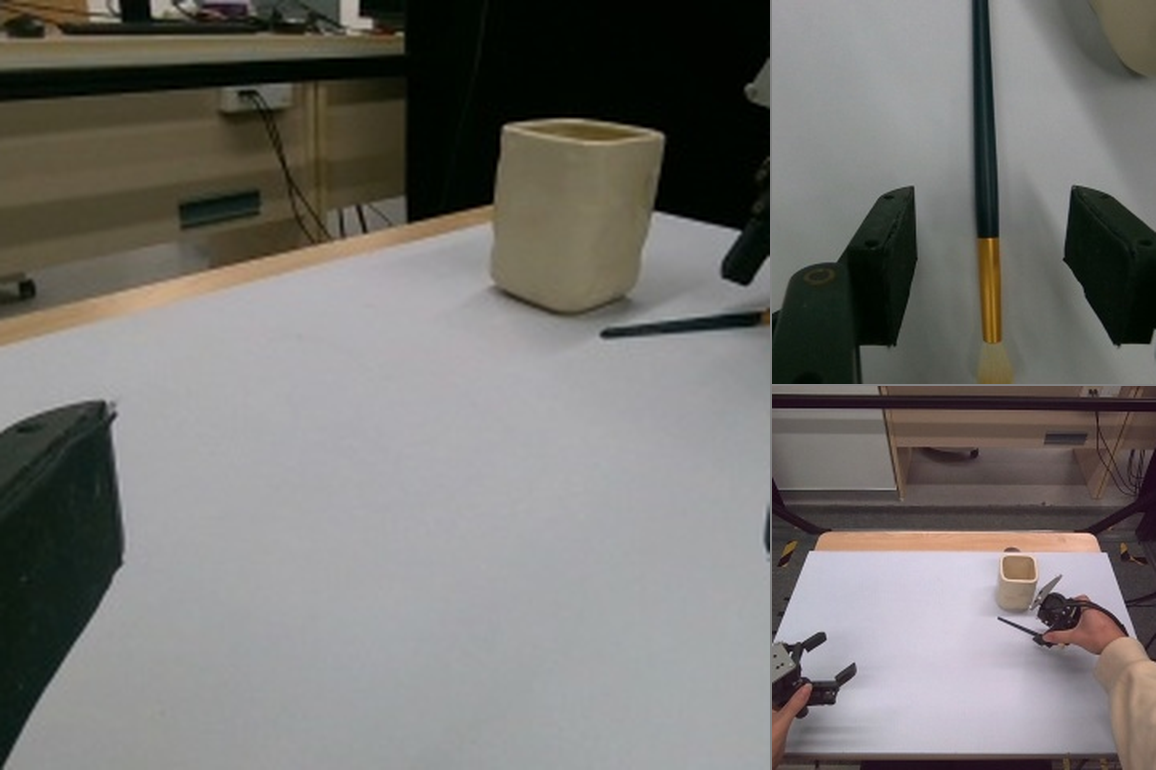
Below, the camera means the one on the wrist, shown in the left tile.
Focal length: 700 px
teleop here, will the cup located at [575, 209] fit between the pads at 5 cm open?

no

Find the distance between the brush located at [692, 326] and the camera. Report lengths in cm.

around 42.8 cm

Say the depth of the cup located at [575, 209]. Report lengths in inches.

around 16.1 in

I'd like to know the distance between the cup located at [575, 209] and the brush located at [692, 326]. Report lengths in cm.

around 10.4 cm

